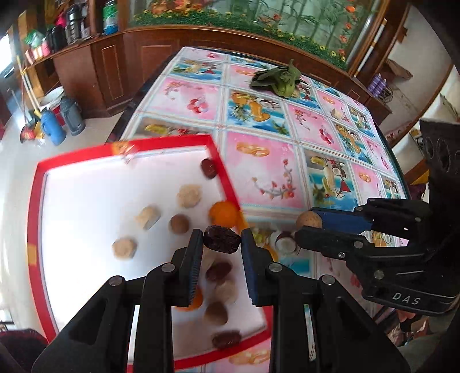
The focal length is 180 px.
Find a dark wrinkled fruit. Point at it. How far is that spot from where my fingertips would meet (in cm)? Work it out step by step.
Where the fingertips would meet: at (221, 234), depth ≈ 13.1 cm
Dark wrinkled fruit: at (219, 238), depth ≈ 11.5 cm
Ahead = object depth - fingertip depth = 11.5 - 13.1 = -1.6 cm
Right of the fingertips ≈ -0.1 cm
Down from the fingertips ≈ -0.1 cm
Straight-line distance = √(ahead² + right² + down²) = √((-1.6)² + (-0.1)² + (-0.1)²) = 1.6 cm
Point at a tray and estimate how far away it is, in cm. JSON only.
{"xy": [86, 196], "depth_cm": 17.4}
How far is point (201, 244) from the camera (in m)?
0.108
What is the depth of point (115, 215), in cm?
17.6
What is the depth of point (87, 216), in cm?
16.4
